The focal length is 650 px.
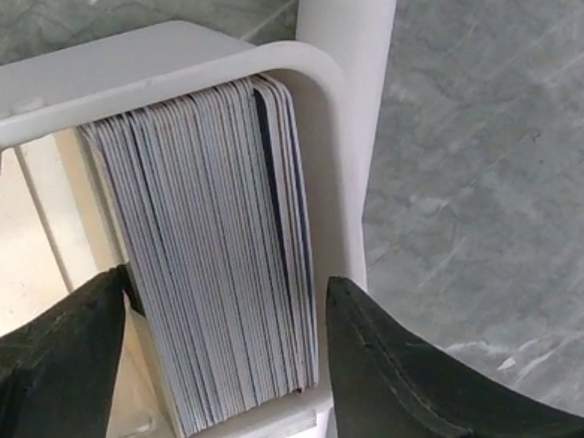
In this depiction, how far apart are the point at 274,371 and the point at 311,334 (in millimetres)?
13

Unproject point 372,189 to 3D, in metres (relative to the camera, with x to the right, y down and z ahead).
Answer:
(0.027, -0.010, 0.225)

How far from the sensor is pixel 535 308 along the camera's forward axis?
29.5 cm

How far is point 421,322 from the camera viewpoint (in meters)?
0.27

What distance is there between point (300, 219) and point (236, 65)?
38 millimetres

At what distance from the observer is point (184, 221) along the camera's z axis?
131 mm

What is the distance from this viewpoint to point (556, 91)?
23.9cm

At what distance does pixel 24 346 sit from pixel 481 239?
0.20 metres

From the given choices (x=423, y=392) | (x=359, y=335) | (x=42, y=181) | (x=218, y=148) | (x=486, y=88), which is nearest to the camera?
(x=423, y=392)

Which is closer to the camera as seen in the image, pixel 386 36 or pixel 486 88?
pixel 386 36

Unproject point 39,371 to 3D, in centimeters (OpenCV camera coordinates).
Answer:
(-3.4, 2.1, 8.6)

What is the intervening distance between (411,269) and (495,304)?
53 millimetres

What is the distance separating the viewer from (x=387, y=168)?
22.3 cm

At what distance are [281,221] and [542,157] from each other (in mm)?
151

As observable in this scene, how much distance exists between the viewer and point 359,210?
0.15 meters

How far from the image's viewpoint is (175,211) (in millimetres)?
129

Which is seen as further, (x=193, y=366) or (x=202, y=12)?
(x=202, y=12)

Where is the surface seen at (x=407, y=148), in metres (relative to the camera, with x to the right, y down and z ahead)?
(0.039, -0.024, 0.223)

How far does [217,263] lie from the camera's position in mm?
139

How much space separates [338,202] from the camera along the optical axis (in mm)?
142

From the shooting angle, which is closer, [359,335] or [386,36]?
[359,335]

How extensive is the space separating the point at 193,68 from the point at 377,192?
0.12 meters

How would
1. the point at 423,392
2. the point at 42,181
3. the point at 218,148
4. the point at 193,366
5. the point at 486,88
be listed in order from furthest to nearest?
the point at 486,88 → the point at 42,181 → the point at 193,366 → the point at 218,148 → the point at 423,392
